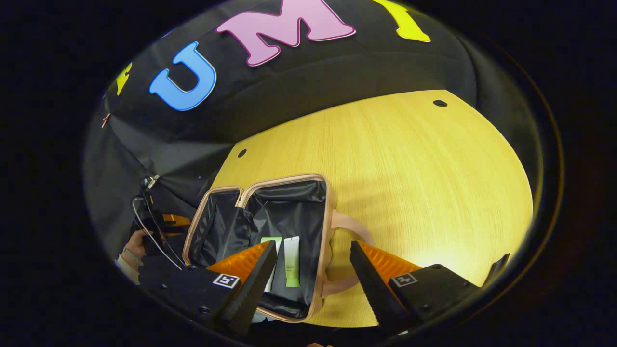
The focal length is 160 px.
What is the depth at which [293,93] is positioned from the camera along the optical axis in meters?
0.480

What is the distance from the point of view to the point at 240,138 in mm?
706

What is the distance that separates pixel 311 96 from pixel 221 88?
342 mm

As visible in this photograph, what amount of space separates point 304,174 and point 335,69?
0.421 m

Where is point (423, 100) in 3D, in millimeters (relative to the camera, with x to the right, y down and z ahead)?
(414, -316, 374)

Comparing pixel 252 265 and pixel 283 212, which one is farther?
pixel 283 212

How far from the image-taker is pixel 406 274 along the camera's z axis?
65 millimetres

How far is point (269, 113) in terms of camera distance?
1.878 feet

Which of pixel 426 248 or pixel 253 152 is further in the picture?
pixel 253 152

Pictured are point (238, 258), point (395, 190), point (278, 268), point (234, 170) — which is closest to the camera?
point (238, 258)

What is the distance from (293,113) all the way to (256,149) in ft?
0.772

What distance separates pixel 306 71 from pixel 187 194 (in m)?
0.894

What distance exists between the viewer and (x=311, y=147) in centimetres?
47.0

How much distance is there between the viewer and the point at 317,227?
0.256m

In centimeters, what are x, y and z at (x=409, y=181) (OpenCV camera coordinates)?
(20.6, 0.8, 26.9)

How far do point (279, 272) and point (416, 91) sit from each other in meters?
0.800

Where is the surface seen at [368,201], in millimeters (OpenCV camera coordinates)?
(119, 54, 289)

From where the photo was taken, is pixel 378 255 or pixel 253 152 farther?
pixel 253 152

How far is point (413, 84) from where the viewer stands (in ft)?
1.271

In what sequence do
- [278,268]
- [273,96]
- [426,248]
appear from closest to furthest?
[426,248]
[278,268]
[273,96]

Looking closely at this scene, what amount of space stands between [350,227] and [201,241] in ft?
1.327

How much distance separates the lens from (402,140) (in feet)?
1.101

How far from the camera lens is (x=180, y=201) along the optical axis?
0.626 meters
